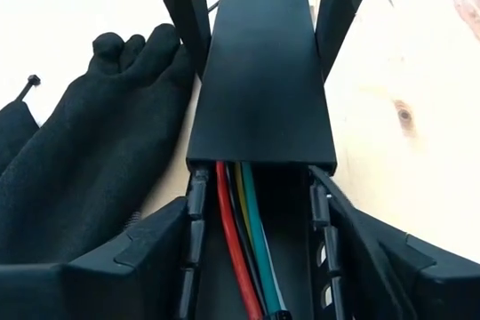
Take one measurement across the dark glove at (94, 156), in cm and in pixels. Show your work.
Real size ~ 6.5 cm
Edges: (46, 122), (147, 193)
Size in the image = sqrt((147 - 46)**2 + (193 - 122)**2) = 123 px
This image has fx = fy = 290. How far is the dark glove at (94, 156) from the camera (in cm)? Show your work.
Distance = focal length * real size / size in the image = 290 * 6.5 / 123 = 15.3 cm
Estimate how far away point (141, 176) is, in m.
0.14
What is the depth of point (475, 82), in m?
0.19
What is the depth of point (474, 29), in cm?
22.3
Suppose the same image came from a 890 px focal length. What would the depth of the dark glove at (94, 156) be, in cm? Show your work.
Distance = focal length * real size / size in the image = 890 * 6.5 / 123 = 47.0 cm
